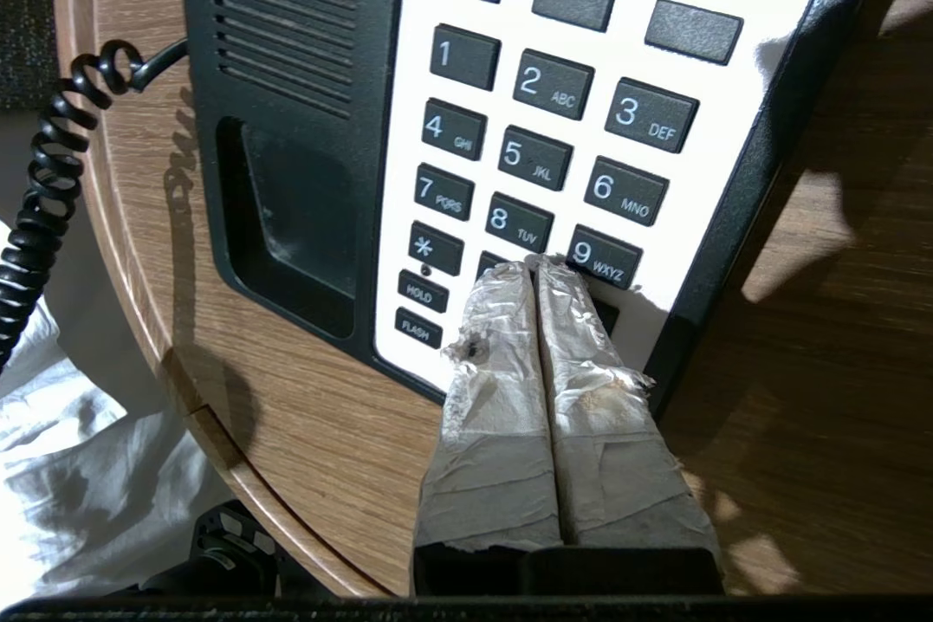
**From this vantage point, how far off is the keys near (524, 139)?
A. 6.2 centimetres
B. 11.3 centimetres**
B

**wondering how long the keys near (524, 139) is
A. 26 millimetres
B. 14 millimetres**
B

